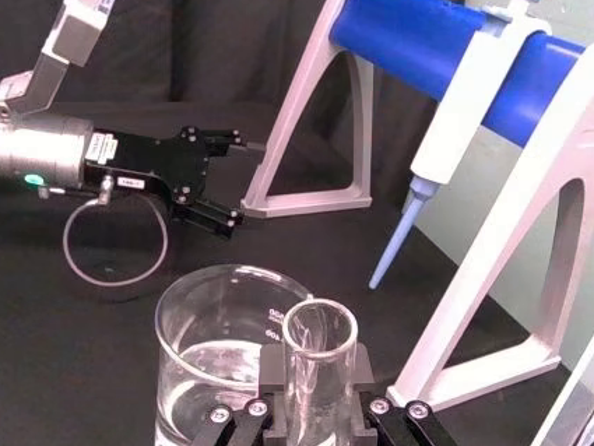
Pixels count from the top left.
Seen from the camera, of the tube at x=317, y=394 and the spot at pixel x=206, y=164 the further one is the spot at pixel x=206, y=164.
As the crow flies, the spot at pixel x=206, y=164 to the tube at x=317, y=394 is 34 cm.
The estimated depth of the spot at pixel x=70, y=41 from the camera is 33 cm.
In the comparison between the spot at pixel x=343, y=183 and the spot at pixel x=593, y=350, the closer to the camera is the spot at pixel x=593, y=350.
